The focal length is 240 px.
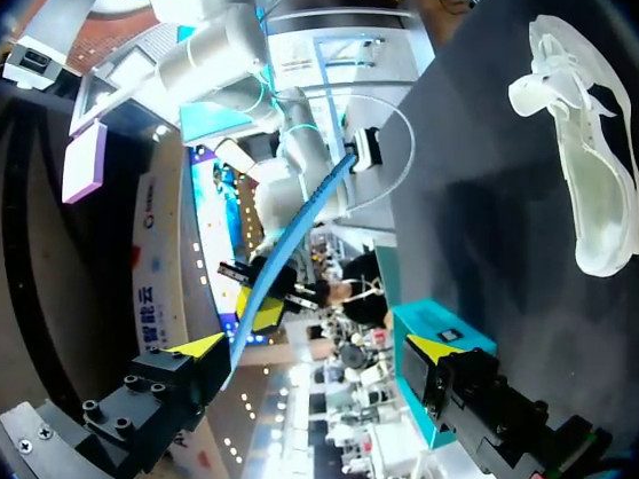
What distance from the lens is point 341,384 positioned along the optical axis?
18.285 ft

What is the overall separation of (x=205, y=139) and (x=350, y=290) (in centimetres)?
144.5

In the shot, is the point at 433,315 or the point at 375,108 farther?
the point at 375,108

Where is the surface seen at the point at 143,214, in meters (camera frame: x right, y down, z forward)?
(-4.279, -0.640, 4.771)

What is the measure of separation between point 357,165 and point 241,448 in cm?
767.2

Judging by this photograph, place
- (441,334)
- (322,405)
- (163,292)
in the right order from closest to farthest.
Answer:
(441,334), (163,292), (322,405)

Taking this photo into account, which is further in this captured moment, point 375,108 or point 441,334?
point 375,108

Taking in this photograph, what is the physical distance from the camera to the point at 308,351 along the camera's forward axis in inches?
258.12

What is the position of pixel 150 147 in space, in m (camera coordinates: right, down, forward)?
(-4.156, -2.325, 4.617)

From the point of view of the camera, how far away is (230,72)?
28.8cm

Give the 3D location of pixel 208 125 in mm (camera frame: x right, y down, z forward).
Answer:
(-698, -731, 1307)

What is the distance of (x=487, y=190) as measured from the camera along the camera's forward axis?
0.381m

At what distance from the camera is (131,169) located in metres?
4.254

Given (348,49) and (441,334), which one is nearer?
(441,334)

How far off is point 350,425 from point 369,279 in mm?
4817

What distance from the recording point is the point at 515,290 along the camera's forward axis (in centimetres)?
32.4

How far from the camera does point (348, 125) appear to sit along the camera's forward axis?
424.6 centimetres

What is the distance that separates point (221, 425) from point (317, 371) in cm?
327.4

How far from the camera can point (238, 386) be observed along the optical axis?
611.6cm

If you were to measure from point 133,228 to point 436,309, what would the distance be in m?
6.351

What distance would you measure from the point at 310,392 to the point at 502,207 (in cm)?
716.1

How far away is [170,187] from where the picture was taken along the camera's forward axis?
15.822 ft

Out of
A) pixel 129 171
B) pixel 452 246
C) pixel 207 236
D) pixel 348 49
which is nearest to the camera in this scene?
pixel 452 246
